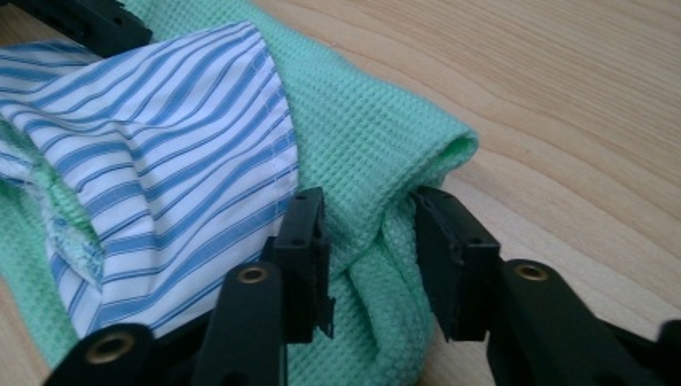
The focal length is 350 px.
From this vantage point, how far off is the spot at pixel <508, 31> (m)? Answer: The depth is 0.154 m.
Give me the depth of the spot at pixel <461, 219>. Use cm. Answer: 7.7 cm, roughly.
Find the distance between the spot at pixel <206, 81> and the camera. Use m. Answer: The camera is 0.110 m from the spot at pixel <206, 81>.
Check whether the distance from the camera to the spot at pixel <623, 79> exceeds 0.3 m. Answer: No.
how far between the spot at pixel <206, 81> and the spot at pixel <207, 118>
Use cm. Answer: roughly 1.3 cm
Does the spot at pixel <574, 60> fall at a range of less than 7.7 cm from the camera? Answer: No.
